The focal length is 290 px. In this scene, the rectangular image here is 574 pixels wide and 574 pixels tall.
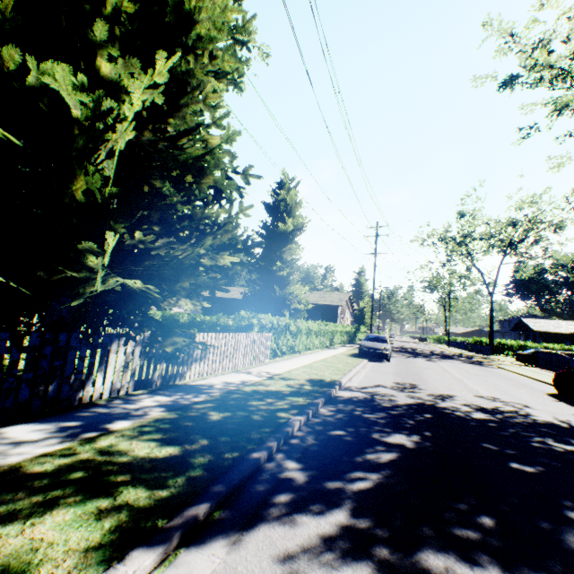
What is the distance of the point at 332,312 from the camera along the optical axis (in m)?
35.6

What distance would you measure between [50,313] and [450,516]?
6832mm

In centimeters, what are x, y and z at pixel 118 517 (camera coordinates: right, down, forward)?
(-138, 189, 236)

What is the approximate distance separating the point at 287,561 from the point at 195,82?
7654 mm

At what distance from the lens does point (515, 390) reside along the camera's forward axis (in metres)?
11.5

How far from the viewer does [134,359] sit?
19.8ft

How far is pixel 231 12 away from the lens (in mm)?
6527

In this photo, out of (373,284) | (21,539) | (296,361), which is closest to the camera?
(21,539)

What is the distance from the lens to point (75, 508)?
95.0 inches

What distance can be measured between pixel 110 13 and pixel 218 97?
203cm

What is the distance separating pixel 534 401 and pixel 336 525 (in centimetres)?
1059

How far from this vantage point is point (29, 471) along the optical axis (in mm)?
2865

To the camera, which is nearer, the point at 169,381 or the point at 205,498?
the point at 205,498

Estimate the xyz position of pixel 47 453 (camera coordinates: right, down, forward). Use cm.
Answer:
(-269, 187, 323)

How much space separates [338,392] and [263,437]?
4.45 m

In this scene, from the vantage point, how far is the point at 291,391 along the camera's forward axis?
729cm

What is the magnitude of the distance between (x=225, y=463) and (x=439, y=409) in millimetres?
6157

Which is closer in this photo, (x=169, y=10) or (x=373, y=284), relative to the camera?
(x=169, y=10)

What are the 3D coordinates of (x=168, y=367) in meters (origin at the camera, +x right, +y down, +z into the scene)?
(-2.87, 1.94, 6.94)

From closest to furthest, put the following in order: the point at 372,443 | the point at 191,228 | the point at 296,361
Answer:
1. the point at 372,443
2. the point at 191,228
3. the point at 296,361

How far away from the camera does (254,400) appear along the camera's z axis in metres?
6.15

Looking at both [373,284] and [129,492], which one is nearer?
[129,492]

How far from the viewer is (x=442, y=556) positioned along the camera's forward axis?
94.8 inches
